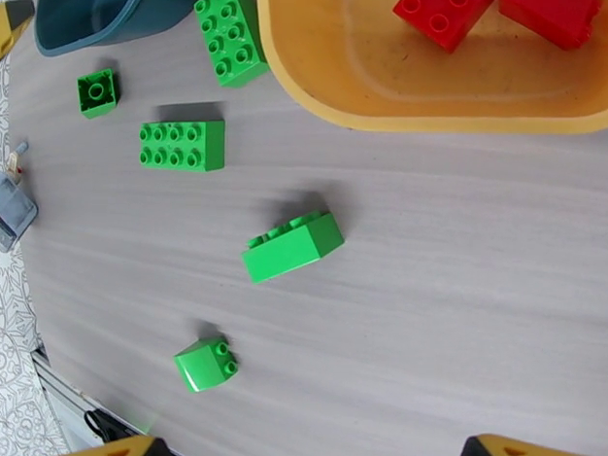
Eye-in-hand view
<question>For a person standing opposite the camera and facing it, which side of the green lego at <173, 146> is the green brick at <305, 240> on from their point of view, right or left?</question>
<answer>Left</answer>
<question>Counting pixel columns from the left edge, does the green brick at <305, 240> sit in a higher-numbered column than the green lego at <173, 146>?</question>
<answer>Yes</answer>
